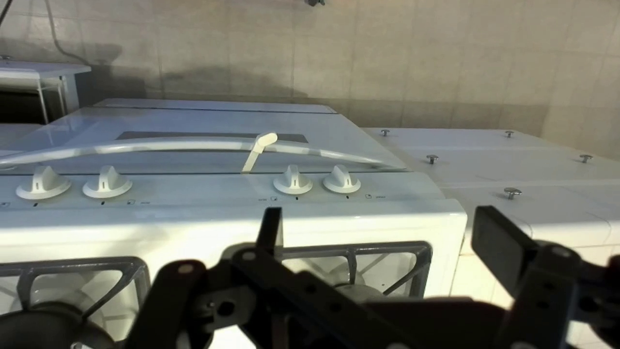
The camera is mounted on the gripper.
- Which of these two is further from the camera: the oven handle at (193, 143), the surface at (312, 282)?
= oven handle at (193, 143)
- Which of these two is further from the camera: the surface at (547, 93), the surface at (225, 280)?
= surface at (547, 93)
- Which of these two is further from the camera: the surface at (578, 274), the surface at (588, 67)?
= surface at (588, 67)
- Which of these two is further from the camera: the surface at (491, 114), the surface at (74, 256)?
= surface at (491, 114)
- Judging from the image, how far is the surface at (578, 274) from the oven handle at (193, 143) in centimeters?
= 53.5
- Quick check: how far is the surface at (491, 114) from the surface at (312, 282) in centimeters?
= 164.7
